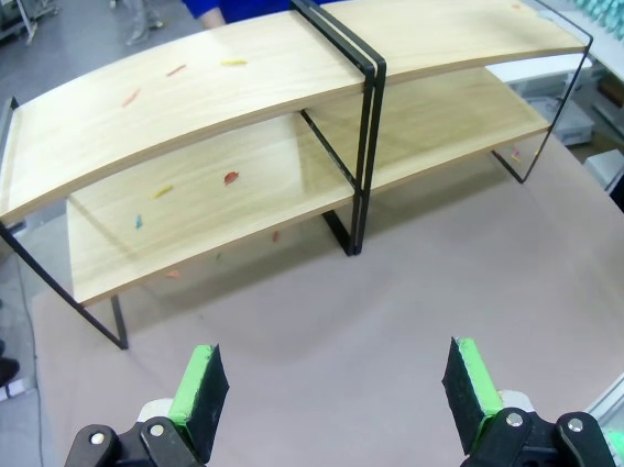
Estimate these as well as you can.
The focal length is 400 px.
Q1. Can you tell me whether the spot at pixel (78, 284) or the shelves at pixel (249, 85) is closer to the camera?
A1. The shelves at pixel (249, 85), I think.

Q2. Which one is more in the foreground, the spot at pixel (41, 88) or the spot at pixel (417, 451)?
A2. The spot at pixel (417, 451) is closer to the camera.

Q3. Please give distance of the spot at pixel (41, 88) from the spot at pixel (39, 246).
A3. About 66.9 in, straight-line.

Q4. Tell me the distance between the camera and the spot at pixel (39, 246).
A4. 44.3 in.

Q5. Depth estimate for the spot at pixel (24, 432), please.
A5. Roughly 42.1 in.

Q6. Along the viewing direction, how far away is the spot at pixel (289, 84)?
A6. 15.0 in from the camera.

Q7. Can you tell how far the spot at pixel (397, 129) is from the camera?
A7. It's about 23.9 in away.

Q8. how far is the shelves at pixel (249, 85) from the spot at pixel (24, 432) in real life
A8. My estimate is 59.0 in.

